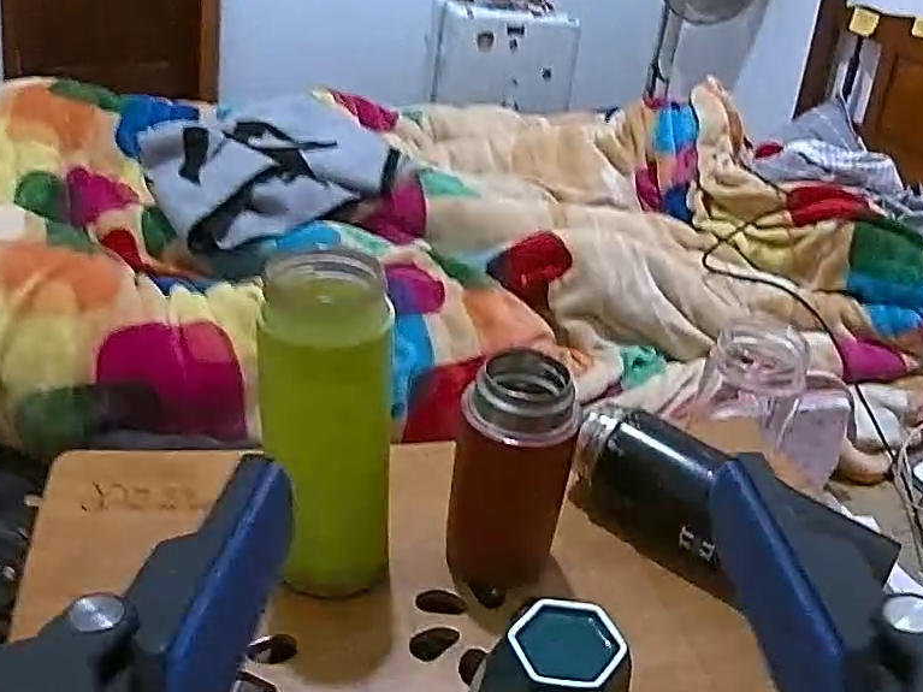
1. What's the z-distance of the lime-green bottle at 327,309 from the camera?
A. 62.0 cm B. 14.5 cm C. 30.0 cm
C.
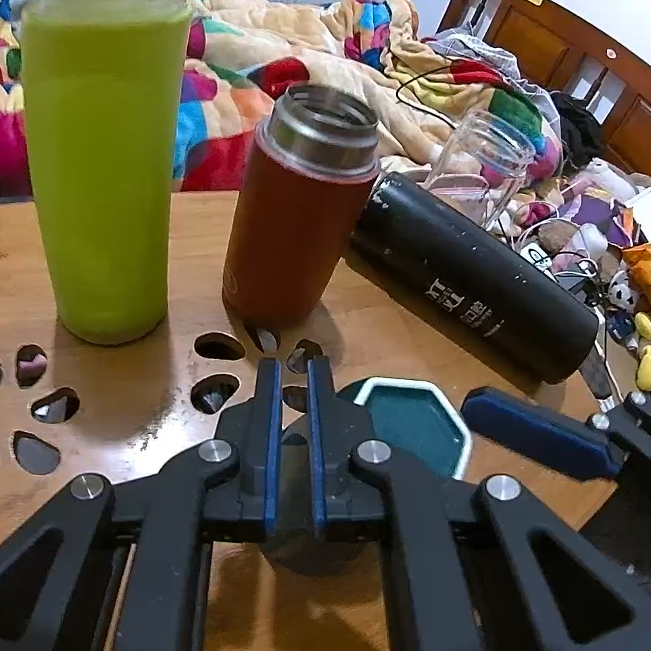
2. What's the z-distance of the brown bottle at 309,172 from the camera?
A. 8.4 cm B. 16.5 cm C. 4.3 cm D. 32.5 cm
B.
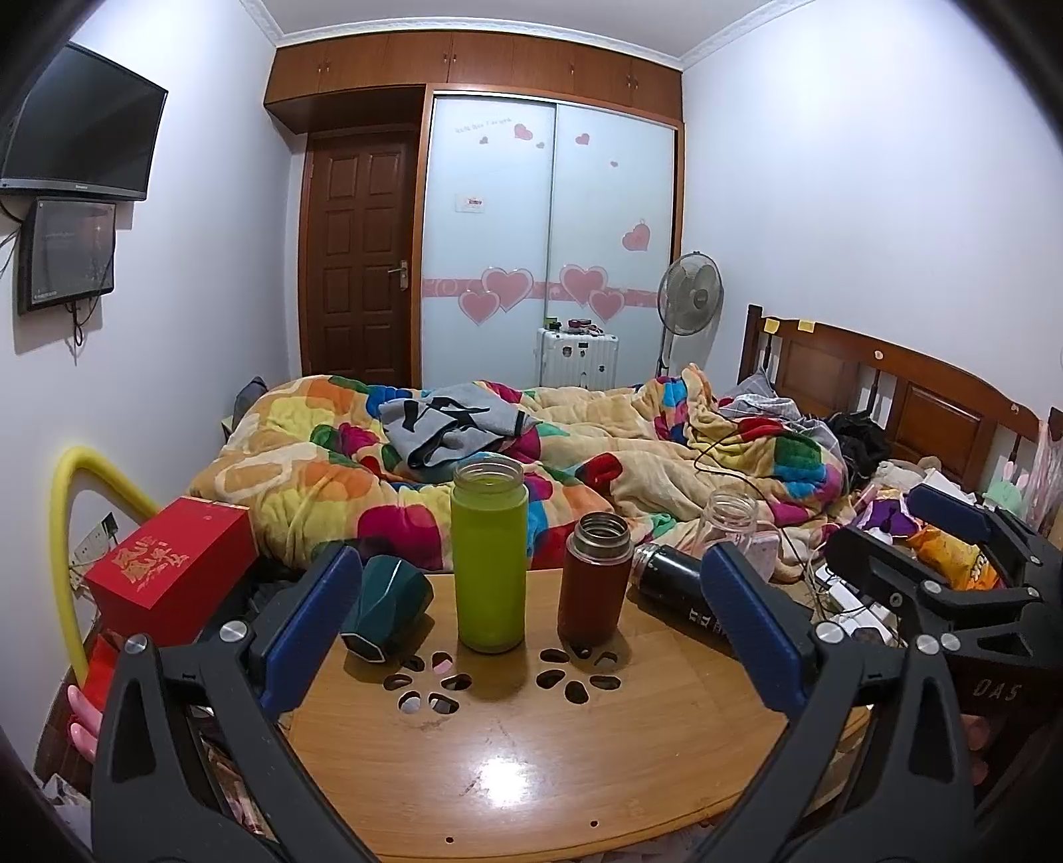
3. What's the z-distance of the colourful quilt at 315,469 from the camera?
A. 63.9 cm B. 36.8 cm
A.
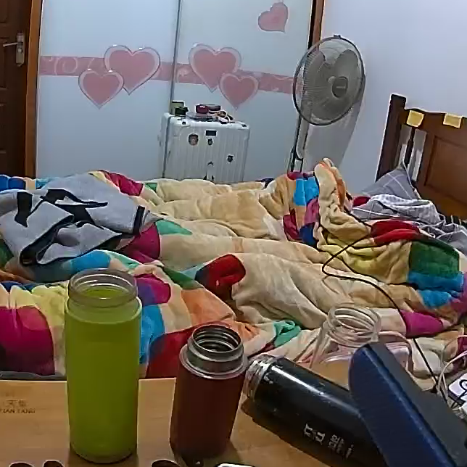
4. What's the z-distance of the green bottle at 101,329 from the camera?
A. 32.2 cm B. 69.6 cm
A.
